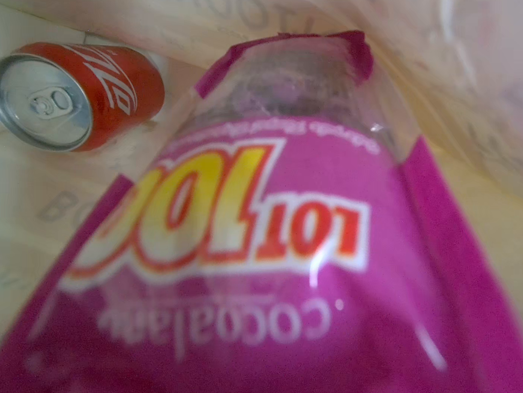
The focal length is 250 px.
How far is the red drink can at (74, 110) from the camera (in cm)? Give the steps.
True size ≈ 6.8 cm
Opposite edges: (73, 151), (78, 44)
Apparent size = sqrt((78 - 73)^2 + (151 - 44)^2) = 107 px
Distance = focal length * true size / apparent size = 250 * 6.8 / 107 = 15.9 cm
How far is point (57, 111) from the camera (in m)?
0.160
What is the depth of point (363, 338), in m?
0.061
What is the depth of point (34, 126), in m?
0.160
